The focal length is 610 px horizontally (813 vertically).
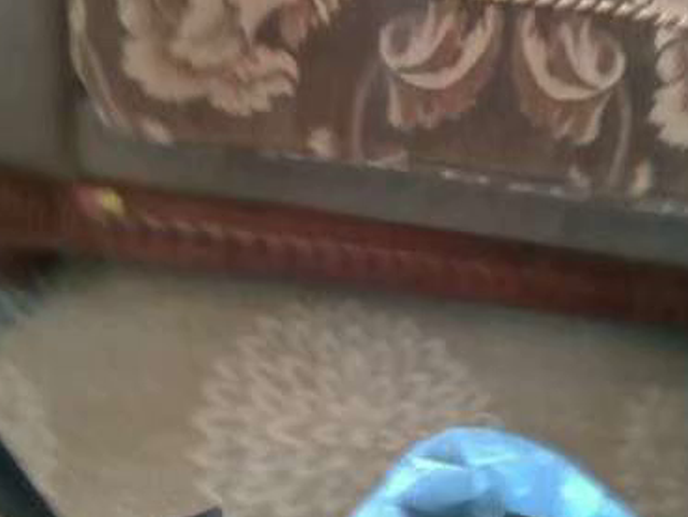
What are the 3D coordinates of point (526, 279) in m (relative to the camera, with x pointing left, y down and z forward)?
(-0.276, 0.024, 0.922)

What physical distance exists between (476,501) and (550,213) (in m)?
0.485

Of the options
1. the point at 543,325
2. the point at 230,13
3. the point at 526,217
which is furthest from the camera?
the point at 543,325

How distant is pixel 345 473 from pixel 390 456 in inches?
2.65

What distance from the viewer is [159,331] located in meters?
0.892

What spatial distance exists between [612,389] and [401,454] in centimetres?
39.7

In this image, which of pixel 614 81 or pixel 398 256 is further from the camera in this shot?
pixel 398 256

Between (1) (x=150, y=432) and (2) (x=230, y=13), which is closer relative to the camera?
(2) (x=230, y=13)

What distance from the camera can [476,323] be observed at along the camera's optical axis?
1031 millimetres

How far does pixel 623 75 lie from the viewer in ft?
2.363

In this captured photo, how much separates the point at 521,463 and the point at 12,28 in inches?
25.86

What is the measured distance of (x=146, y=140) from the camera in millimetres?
715

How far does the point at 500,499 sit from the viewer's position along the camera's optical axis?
492 mm

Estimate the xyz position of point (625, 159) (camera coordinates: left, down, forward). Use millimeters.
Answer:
(-343, -89, 752)

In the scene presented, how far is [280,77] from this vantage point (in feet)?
2.241

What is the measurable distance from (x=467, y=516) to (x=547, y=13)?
43.5cm

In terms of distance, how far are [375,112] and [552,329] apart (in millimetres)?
528

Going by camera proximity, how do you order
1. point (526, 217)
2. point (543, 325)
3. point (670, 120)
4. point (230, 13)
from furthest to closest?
point (543, 325)
point (526, 217)
point (670, 120)
point (230, 13)

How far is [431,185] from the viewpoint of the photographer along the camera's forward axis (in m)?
0.855

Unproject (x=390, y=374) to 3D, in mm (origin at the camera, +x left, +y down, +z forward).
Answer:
(-71, 133, 919)

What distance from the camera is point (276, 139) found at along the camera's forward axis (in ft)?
2.330

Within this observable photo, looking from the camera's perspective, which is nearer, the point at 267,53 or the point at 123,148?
the point at 267,53

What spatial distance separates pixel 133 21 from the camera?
25.58 inches
